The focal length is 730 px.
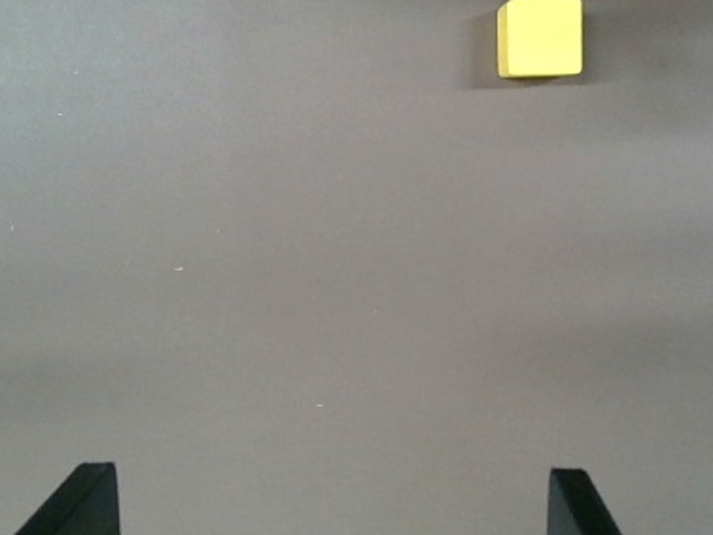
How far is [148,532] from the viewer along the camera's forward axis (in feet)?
2.03

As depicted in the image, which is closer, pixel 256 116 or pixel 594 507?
pixel 594 507

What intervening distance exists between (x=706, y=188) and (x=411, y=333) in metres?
0.25

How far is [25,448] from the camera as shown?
607 mm

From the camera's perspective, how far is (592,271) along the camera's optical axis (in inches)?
21.80

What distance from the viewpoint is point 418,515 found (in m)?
0.60

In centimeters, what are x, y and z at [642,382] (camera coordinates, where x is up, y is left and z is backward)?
(-9.0, -22.4, -57.1)

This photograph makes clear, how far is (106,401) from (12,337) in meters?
0.09

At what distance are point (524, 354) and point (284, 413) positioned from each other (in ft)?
0.64

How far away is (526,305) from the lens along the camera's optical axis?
56.2cm

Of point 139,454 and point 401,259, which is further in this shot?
point 139,454

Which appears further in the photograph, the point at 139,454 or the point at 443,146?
the point at 139,454

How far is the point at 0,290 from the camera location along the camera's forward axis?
57.9 cm

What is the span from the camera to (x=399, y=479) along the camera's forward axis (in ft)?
1.96

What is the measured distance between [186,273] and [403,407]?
0.653ft

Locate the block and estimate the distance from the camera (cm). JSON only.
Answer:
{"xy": [539, 38], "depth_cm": 46.9}

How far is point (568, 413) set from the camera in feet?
1.90

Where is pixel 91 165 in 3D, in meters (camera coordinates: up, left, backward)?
(0.077, 0.199, -0.555)
